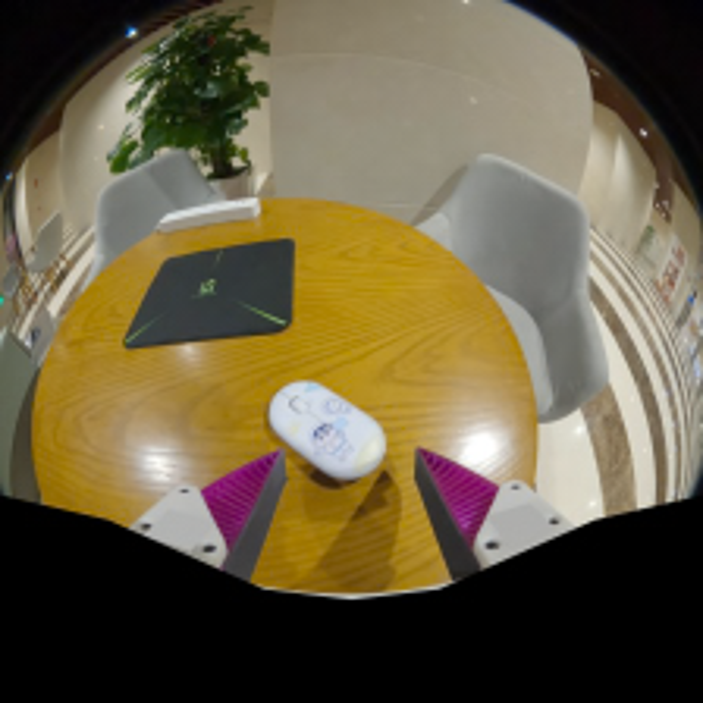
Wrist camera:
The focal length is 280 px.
Q: Can the hand, opened 10 cm, get around the white mouse?
Options: Yes | No
A: Yes
Q: Work out how far the white mouse is from the camera's viewpoint.
Options: 10.2 cm | 20.6 cm | 41.8 cm | 84.8 cm
A: 20.6 cm
